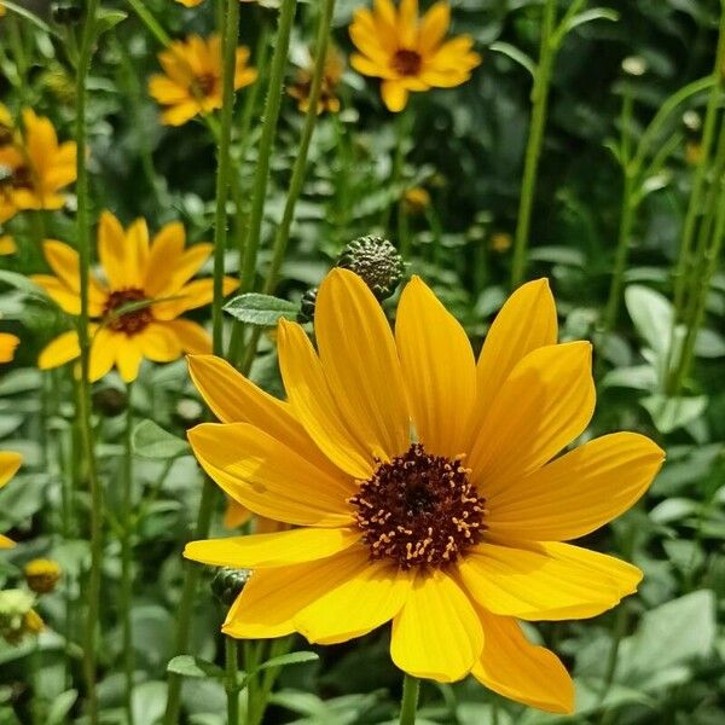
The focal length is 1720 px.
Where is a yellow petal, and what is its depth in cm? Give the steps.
Pixel: (363, 364)
Opposite edges: (334, 270), (392, 456)
Size in pixels = sqrt((392 - 334)^2 + (456 - 270)^2) = 195 px
True size: about 2.7 cm
Depth = focal length * true size / size in pixels = 1720 * 2.7 / 195 = 23.8 cm
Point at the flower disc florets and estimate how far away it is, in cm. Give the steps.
Pixel: (419, 510)
Opposite edges: (349, 502), (485, 510)
Size in pixels = sqrt((485 - 349)^2 + (510 - 502)^2) = 136 px
True size: about 1.9 cm
Depth = focal length * true size / size in pixels = 1720 * 1.9 / 136 = 24.0 cm
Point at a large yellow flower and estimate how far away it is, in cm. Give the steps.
Pixel: (421, 487)
Opposite edges: (192, 375), (638, 570)
Size in pixels = sqrt((638 - 192)^2 + (570 - 375)^2) = 487 px
True size: about 6.5 cm
Depth = focal length * true size / size in pixels = 1720 * 6.5 / 487 = 23.0 cm
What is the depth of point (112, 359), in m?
0.33
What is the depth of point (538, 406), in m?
0.23
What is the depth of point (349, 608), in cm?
22.1
